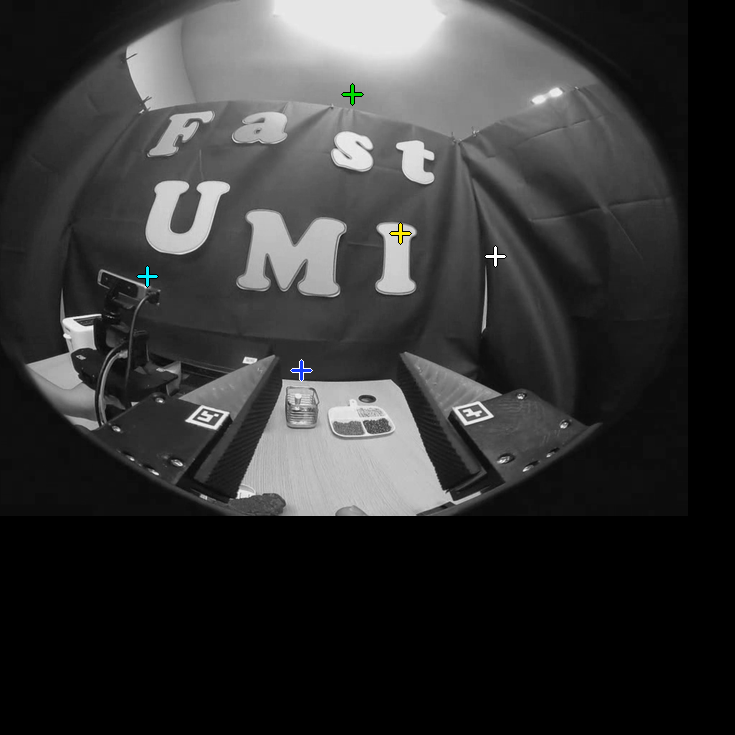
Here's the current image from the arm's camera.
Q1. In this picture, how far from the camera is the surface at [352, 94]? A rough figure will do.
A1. 1004 mm

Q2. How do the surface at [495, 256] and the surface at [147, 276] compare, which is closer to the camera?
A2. the surface at [147, 276]

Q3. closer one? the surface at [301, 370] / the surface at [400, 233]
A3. the surface at [301, 370]

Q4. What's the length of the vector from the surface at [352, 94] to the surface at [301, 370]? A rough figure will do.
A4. 1538 mm

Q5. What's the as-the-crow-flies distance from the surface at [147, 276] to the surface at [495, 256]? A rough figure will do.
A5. 1303 mm

